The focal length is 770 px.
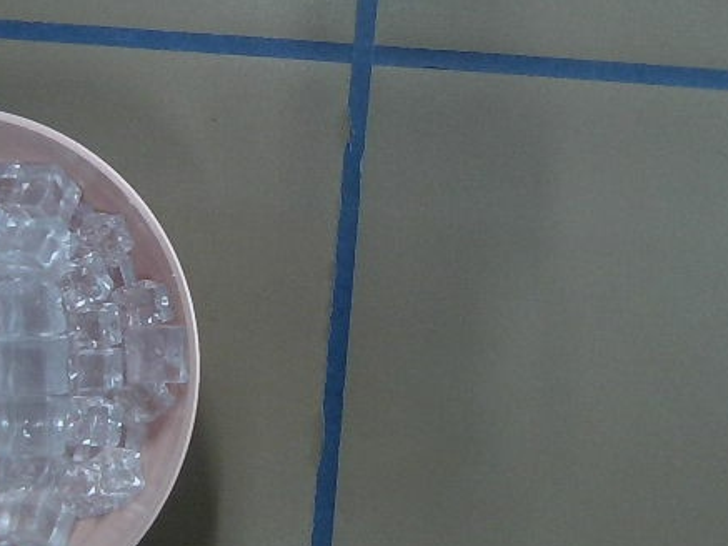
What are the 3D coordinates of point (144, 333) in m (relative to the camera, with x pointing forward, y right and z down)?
(0.325, -0.094, 0.026)

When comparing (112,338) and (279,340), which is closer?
(112,338)

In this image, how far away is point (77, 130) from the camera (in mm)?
383

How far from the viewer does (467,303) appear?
38.7 centimetres

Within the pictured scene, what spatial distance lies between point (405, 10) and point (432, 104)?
5.0 cm

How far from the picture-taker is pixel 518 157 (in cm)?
39.3

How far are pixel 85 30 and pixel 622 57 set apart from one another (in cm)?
27.3

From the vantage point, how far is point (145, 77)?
0.386m

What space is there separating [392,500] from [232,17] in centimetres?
25.6

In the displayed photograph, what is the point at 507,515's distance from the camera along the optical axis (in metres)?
0.381

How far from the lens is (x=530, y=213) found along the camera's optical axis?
0.391 metres

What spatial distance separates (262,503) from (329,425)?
50mm

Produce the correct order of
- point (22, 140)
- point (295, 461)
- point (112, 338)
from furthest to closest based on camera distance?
point (295, 461), point (112, 338), point (22, 140)

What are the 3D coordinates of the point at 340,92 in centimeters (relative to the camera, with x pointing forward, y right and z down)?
(39.1, -1.2, -9.2)

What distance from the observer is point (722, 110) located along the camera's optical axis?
15.73 inches

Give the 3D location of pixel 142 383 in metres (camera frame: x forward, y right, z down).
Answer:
(0.319, -0.094, 0.047)

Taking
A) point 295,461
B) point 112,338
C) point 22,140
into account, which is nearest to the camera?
point 22,140

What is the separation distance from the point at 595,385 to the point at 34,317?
26.5 cm

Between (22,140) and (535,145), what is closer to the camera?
(22,140)

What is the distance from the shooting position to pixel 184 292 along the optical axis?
287mm

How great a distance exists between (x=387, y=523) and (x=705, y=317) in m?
0.186

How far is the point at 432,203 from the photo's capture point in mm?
389
